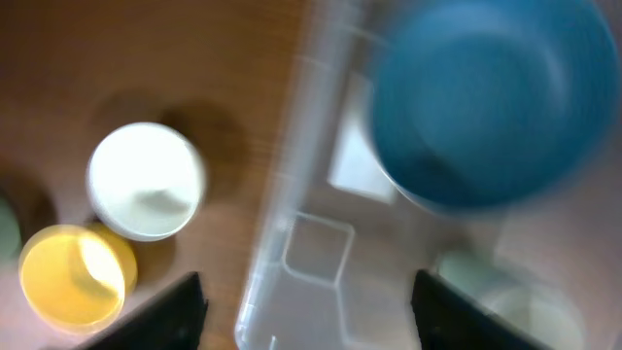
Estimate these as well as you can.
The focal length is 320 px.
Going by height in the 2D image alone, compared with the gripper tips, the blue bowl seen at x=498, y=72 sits higher.
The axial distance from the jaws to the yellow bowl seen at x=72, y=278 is 219 mm.
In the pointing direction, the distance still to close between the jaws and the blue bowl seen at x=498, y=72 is 245 mm.
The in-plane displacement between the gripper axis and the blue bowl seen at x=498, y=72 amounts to 180 mm right and 29 mm up.
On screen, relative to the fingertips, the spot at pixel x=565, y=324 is lower.
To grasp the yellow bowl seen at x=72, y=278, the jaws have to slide left.
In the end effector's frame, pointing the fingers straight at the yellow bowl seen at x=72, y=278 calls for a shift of 296 mm left and 211 mm down.
